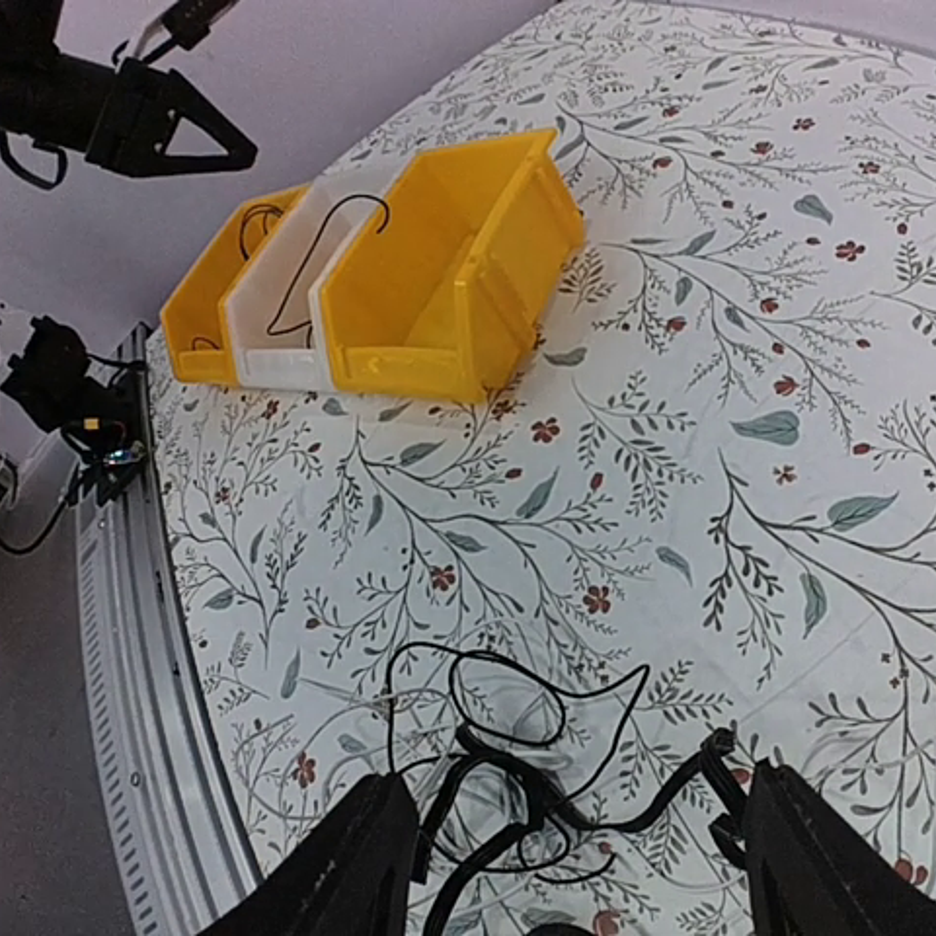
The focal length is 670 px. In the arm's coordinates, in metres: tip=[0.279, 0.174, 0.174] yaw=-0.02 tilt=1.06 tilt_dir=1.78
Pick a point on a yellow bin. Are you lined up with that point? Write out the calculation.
Yellow bin: at (435, 301)
Spot straight below the gripper: (728, 820)
Offset right in the picture ≈ -0.165 m
Offset up in the picture ≈ 0.341 m
Picture right, in the arm's axes = (cos(yaw), sin(yaw)) = (cos(-0.02), sin(-0.02)) = (1.000, -0.020)
Picture up, in the arm's axes = (-sin(yaw), cos(yaw)) = (0.020, 1.000)
Move = offset right × picture right + offset up × picture up = -0.165 × (1.000, -0.020) + 0.341 × (0.020, 1.000) = (-0.158, 0.344) m
New position = tip + move = (0.279, 0.174) + (-0.158, 0.344) = (0.121, 0.518) m
Length of the move = √((-0.158)² + 0.344²) = 0.379 m
Lined up (within 0.02 m)? 0.379 ≥ 0.02, so no
